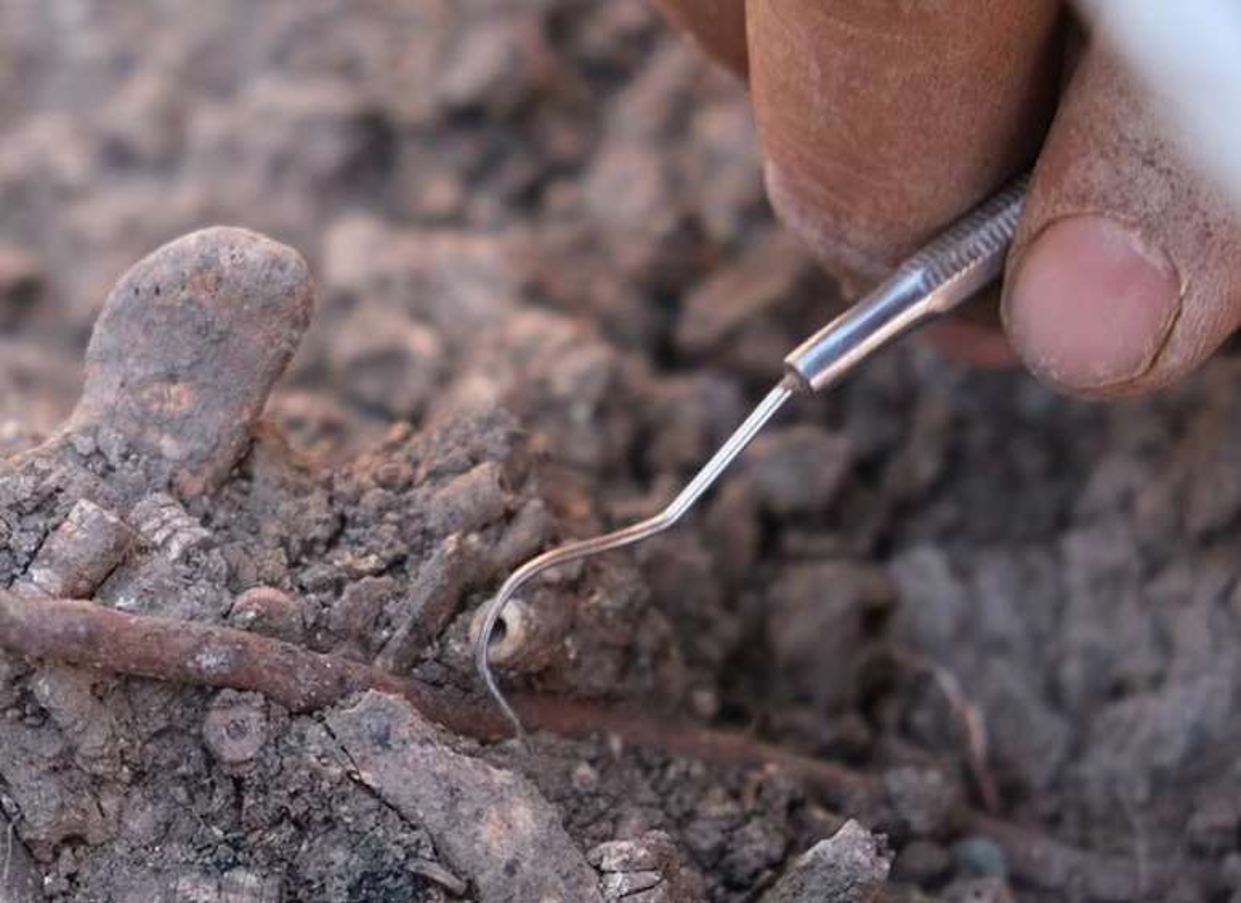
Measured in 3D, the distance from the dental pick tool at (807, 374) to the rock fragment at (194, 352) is 5 cm.
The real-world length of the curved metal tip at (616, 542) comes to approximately 3 cm.
